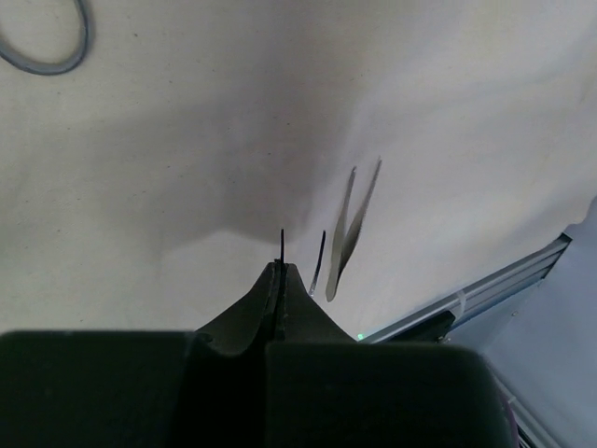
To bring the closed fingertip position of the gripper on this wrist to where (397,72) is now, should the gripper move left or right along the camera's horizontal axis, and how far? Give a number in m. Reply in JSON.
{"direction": "right", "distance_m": 0.047}

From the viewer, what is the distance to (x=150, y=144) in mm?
118

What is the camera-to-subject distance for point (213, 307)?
0.615 feet

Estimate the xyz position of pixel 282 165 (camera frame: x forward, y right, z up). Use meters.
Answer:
(0.150, -0.006, 0.025)

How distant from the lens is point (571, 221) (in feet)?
1.282

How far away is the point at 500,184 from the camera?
0.253 m

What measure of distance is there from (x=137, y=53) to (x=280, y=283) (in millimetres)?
78

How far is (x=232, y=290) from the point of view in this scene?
0.612 ft

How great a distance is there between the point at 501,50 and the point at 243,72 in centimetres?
12.7

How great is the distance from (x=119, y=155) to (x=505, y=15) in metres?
0.166

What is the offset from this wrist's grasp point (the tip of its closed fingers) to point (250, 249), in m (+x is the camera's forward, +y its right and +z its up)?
(0.024, -0.016, 0.007)

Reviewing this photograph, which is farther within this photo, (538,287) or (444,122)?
(538,287)

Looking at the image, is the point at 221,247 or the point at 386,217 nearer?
the point at 221,247

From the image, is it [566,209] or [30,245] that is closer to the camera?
[30,245]

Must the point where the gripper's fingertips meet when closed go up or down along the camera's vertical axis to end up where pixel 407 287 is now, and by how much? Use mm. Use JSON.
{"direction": "down", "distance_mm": 30}

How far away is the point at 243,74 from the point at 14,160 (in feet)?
0.235

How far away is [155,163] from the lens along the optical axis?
0.123 m

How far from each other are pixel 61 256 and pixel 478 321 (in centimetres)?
47.2

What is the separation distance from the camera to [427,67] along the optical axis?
154mm

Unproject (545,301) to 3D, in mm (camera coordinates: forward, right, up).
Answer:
(504, 346, -104)

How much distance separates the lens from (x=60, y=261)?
0.129 meters

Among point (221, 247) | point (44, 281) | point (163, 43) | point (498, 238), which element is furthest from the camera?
point (498, 238)

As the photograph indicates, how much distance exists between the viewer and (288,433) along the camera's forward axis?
0.028m

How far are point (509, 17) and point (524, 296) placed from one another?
0.459 meters

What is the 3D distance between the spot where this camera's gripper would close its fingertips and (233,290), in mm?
49

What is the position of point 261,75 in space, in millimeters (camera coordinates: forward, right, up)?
(121, -12, 50)

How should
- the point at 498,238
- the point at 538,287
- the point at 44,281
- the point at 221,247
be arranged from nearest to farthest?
the point at 44,281 → the point at 221,247 → the point at 498,238 → the point at 538,287
